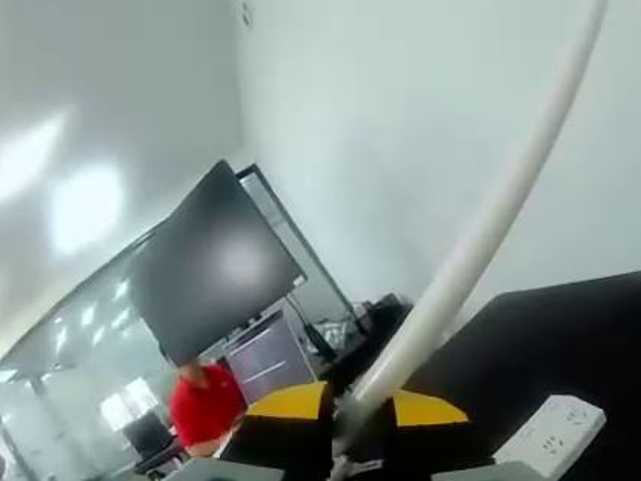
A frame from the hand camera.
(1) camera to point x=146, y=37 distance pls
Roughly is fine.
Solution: About 125 cm.
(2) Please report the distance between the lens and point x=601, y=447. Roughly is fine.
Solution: About 20 cm.
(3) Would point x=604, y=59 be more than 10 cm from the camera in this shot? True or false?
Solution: True.
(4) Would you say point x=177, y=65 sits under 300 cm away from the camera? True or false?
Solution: True.
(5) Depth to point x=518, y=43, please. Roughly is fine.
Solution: About 42 cm.
